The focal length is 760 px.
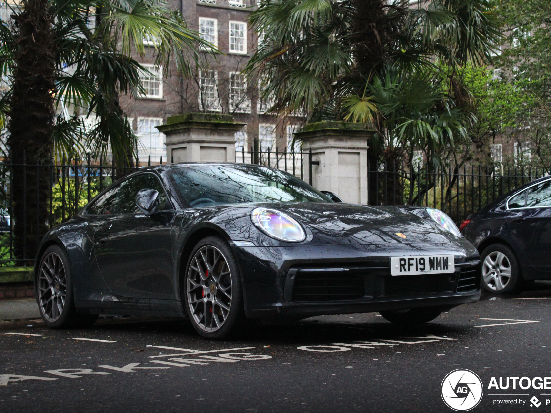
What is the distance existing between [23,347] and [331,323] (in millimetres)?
2567

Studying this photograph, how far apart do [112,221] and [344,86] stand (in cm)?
823

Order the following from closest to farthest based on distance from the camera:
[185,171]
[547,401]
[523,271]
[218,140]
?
[547,401]
[185,171]
[523,271]
[218,140]

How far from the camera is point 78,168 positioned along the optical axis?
1062cm

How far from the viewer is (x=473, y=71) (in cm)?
2307

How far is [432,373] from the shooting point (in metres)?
4.05

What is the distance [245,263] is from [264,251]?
6.0 inches

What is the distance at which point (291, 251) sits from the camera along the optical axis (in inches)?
199

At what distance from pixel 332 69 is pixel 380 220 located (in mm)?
7647

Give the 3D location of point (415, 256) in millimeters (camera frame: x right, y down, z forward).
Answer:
(958, 344, 5205)

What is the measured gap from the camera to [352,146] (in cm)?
1144

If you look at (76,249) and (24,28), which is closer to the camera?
(76,249)

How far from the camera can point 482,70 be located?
22.5 metres

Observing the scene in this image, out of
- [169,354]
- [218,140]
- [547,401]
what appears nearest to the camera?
[547,401]

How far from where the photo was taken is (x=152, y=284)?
597 centimetres

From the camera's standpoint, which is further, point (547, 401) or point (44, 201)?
point (44, 201)

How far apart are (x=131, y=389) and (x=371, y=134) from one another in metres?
8.39

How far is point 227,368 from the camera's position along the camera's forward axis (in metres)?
4.39

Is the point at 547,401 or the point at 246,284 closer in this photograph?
the point at 547,401

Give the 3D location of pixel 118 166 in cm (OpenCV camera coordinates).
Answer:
(-222, -56, 1081)

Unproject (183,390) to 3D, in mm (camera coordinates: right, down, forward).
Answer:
(-459, 919, 3810)

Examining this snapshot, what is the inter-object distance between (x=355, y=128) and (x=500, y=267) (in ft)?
10.6

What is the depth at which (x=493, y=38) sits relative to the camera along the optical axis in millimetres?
14197
